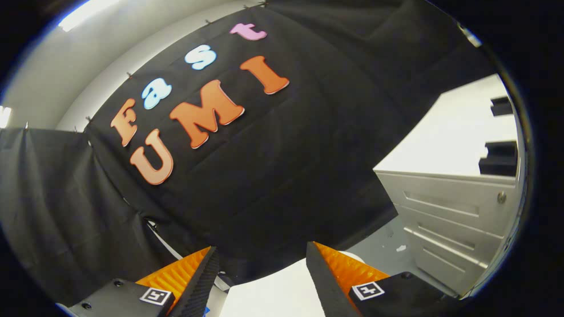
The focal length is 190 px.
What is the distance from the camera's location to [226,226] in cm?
109.7

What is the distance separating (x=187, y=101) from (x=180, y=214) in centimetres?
85.2

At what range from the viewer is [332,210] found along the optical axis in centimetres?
111.0

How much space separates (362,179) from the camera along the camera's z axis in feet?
3.587

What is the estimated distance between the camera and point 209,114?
1.021m

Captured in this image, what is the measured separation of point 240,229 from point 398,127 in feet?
4.286

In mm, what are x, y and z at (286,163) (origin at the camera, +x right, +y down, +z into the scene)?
(28, 31, 1070)

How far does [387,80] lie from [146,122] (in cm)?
165.6

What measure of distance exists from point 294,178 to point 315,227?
1.320 feet

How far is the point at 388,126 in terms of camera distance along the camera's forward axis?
3.535 feet

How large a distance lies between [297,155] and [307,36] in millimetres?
931

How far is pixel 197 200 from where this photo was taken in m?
1.065

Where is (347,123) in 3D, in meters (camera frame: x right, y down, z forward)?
(0.398, -0.248, 1.072)

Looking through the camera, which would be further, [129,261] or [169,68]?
[169,68]

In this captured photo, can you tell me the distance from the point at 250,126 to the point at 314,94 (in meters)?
0.435

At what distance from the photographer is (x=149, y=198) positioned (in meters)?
1.042

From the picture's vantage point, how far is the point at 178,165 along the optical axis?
1.034 m

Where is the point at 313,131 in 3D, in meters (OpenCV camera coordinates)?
(0.181, -0.181, 1.063)

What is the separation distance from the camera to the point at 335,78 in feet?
3.396

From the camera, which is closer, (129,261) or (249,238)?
(129,261)
